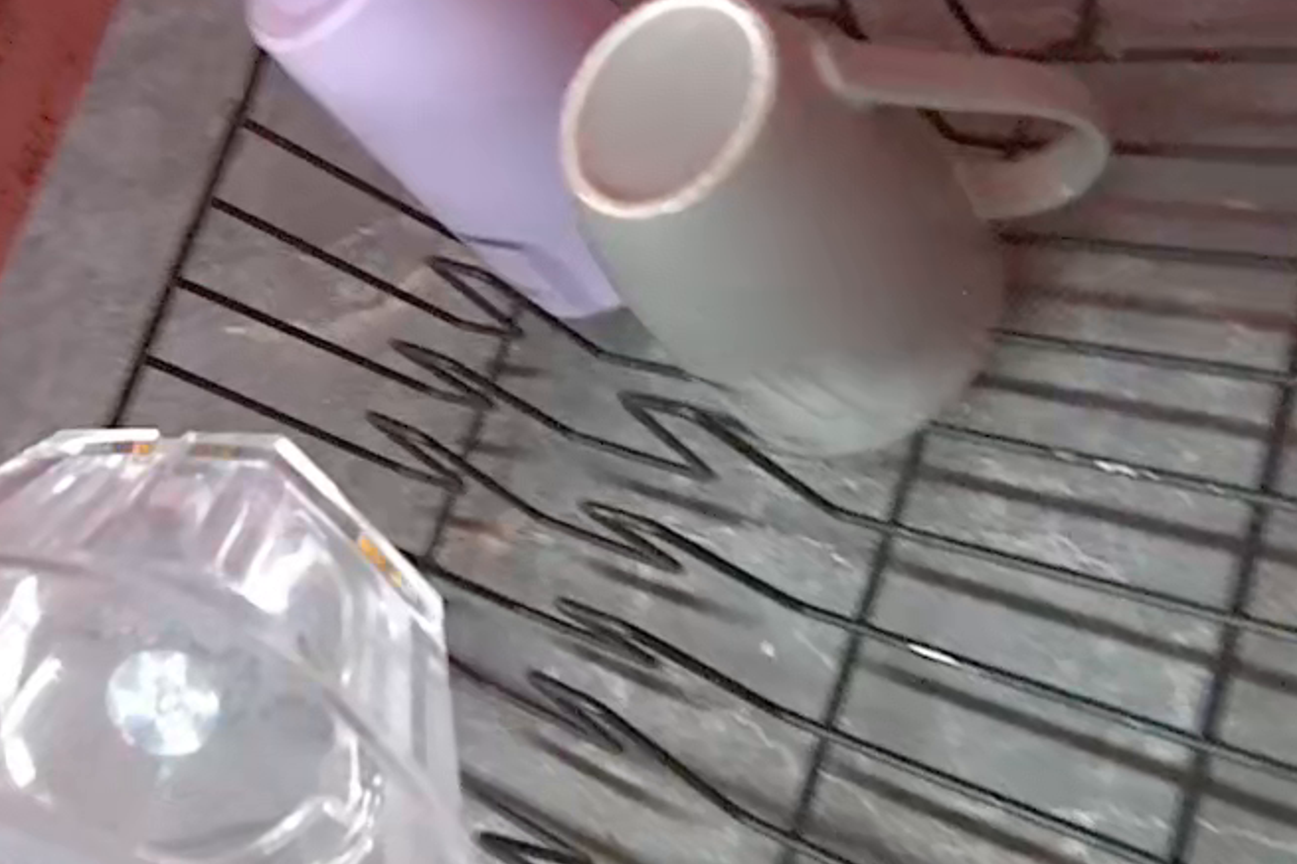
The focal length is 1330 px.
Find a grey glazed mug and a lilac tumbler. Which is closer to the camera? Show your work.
Grey glazed mug: pixel (793, 228), depth ≈ 27.8 cm
Lilac tumbler: pixel (410, 6), depth ≈ 32.9 cm
Comparison: 27.8 < 32.9
Closer to the camera: grey glazed mug
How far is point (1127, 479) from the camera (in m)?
0.327
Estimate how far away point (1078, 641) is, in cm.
32.1
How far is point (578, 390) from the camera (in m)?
0.443
